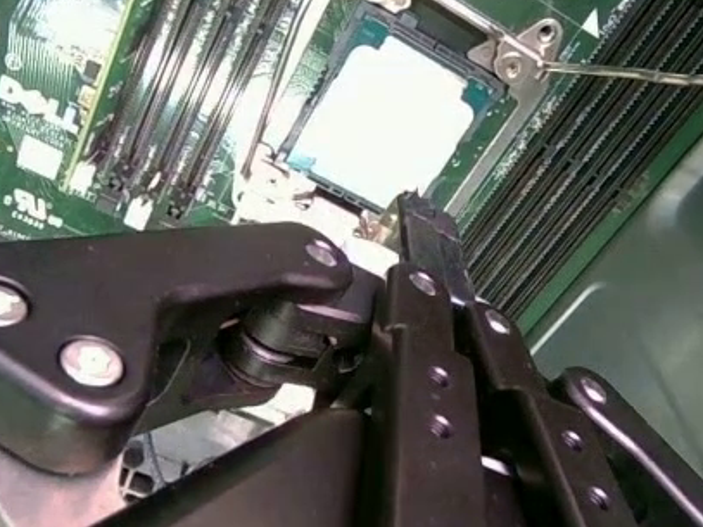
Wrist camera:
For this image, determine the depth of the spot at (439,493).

The z-distance from the camera to the spot at (439,493) is 7.3 cm.

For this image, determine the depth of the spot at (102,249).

The z-distance from the camera to the spot at (102,249) is 8.9 cm.

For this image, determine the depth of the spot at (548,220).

The z-distance from the camera to the spot at (548,220) is 23.4 cm.

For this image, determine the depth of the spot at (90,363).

The z-distance from the camera to the spot at (90,363) is 7.1 cm.

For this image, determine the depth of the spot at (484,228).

The z-distance from the camera to the spot at (484,228) is 23.6 cm.

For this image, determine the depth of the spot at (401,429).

The z-distance from the camera to the spot at (401,429) is 8.0 cm.

